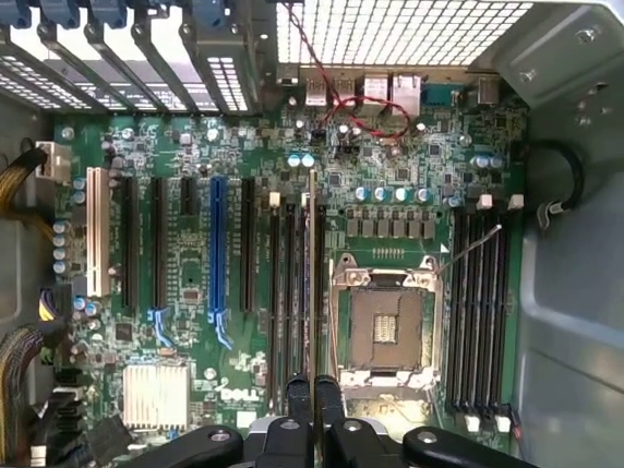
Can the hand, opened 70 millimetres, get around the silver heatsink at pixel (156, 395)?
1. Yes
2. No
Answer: 1
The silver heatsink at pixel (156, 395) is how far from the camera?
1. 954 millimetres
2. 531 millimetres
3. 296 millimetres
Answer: 3
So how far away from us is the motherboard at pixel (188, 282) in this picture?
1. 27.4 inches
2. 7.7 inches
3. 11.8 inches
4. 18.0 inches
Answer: 3
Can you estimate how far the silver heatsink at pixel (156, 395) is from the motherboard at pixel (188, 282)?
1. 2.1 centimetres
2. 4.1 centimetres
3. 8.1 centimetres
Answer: 3
